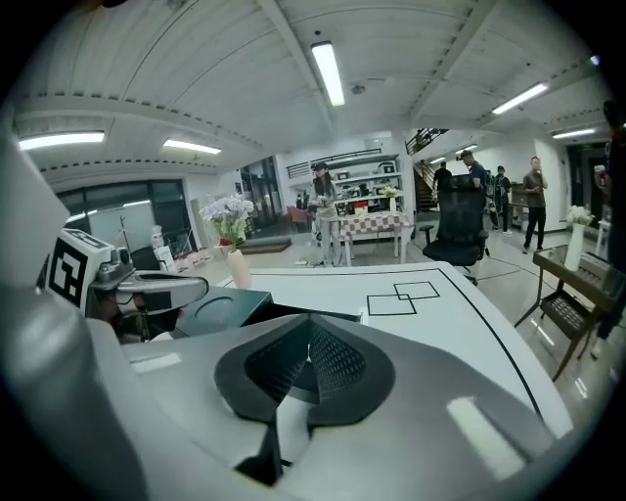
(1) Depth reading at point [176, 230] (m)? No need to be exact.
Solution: around 3.3 m
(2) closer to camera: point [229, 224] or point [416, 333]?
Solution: point [416, 333]
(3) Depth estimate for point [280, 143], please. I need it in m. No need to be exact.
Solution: around 3.6 m
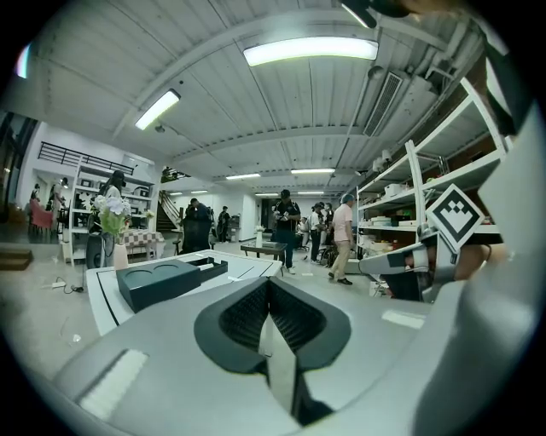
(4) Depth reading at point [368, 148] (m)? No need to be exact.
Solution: around 2.5 m
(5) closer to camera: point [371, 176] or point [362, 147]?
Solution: point [362, 147]
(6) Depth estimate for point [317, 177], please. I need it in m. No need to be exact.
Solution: around 4.8 m
